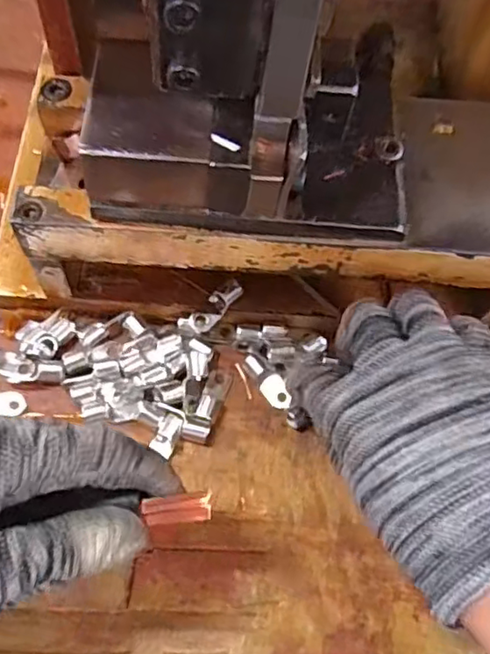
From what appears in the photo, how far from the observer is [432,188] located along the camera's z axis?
0.28m

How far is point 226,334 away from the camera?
33.4 centimetres

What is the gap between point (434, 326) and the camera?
246 mm

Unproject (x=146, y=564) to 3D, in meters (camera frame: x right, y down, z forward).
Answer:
(-0.046, 0.111, 0.280)

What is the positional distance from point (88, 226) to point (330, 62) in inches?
4.61

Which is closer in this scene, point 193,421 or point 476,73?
point 193,421

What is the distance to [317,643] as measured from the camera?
0.27 m

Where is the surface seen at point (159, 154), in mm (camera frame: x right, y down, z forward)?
(-32, -64, 227)

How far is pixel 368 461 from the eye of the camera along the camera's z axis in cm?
22.9

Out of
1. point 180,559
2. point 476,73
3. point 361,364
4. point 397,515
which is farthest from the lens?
point 476,73

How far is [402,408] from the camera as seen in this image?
23.0cm

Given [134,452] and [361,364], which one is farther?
[361,364]

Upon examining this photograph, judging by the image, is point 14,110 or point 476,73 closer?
point 476,73

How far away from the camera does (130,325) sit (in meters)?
0.32

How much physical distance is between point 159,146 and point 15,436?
116 mm

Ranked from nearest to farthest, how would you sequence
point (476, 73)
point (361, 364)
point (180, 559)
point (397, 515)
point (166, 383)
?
point (397, 515)
point (361, 364)
point (180, 559)
point (166, 383)
point (476, 73)

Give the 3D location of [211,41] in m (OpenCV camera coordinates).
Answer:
(-0.009, -0.078, 0.171)

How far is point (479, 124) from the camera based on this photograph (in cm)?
29.6

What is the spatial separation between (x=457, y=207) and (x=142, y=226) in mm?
136

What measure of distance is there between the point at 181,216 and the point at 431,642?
0.22m

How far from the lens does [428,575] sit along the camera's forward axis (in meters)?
0.22

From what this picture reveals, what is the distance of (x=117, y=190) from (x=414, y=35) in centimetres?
27.6

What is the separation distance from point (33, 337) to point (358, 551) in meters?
0.20
